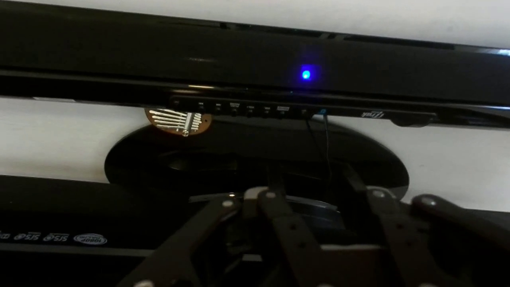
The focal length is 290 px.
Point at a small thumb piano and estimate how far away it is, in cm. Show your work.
Location: (179, 121)
Edges: (148, 119), (208, 127)
Span in the image = √((208 - 148)² + (127 - 119)²) = 61 px
Physical span ≈ 6.3 cm
Depth = focal length · physical span / span in the image = 290 · 6.3 / 61 = 30.0 cm
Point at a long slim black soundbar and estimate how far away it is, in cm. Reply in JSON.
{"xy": [139, 52], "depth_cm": 22.2}
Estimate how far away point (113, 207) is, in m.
0.311
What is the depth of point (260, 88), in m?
0.228
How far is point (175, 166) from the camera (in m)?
0.376
